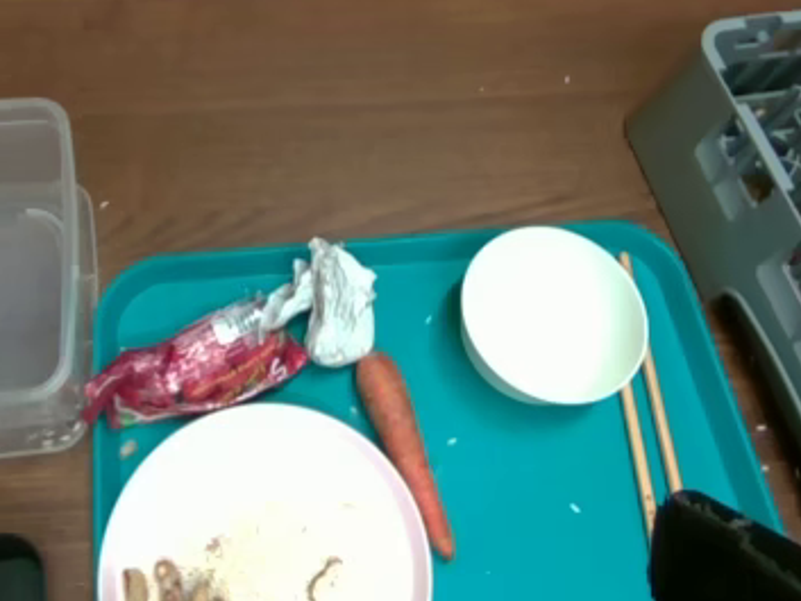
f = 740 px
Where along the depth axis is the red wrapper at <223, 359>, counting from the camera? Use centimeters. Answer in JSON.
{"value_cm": 46.3}
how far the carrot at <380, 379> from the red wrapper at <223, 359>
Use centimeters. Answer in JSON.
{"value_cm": 9.8}
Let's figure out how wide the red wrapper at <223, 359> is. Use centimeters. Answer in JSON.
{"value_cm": 5.1}
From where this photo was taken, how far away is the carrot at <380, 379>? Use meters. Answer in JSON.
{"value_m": 0.459}
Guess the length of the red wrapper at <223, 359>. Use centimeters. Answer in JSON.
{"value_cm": 12.9}
